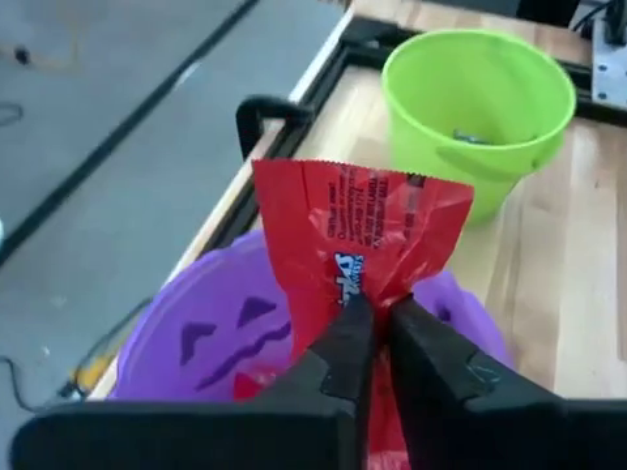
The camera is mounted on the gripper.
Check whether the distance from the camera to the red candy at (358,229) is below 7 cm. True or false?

false

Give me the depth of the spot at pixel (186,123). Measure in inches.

69.4 in or so.

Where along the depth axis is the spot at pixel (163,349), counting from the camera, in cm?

Close to 21.4 cm.

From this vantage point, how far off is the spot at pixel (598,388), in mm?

292 mm, roughly.

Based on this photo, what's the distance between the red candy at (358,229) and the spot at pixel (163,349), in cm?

~15.4 cm

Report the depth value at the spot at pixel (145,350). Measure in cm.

The depth is 19.9 cm.

